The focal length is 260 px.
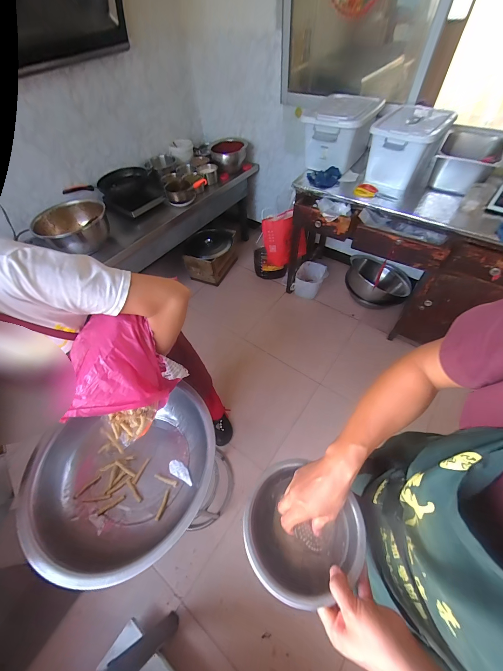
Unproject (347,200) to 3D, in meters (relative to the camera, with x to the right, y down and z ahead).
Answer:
(0.463, -0.650, 1.240)

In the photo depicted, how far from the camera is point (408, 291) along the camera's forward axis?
1735 mm

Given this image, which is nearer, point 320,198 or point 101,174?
point 320,198

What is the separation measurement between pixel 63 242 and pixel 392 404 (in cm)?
165.2

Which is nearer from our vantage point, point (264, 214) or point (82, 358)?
point (82, 358)

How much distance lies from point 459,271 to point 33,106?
2320 mm

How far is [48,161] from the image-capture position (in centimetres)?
150.0

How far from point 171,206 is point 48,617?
7.061ft

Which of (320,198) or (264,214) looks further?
(264,214)

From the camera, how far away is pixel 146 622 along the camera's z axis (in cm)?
99.2

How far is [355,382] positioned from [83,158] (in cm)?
224.7

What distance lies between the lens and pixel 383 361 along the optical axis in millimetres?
1704

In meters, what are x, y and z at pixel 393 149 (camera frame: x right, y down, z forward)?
(0.638, -0.836, 1.155)

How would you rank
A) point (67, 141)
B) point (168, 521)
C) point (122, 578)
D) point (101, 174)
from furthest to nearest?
point (101, 174)
point (67, 141)
point (168, 521)
point (122, 578)

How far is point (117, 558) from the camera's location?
0.589m

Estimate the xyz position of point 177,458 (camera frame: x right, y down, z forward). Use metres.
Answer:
(-0.210, 0.348, 0.725)

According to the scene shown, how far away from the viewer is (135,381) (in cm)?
53.0

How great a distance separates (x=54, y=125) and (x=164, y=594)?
2.419m

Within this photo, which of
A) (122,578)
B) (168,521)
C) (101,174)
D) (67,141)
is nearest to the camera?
(122,578)

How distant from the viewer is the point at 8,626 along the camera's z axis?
3.109 ft

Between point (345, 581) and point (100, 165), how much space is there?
7.437 feet

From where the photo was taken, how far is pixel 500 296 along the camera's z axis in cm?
113.6

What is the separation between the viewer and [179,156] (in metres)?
1.922
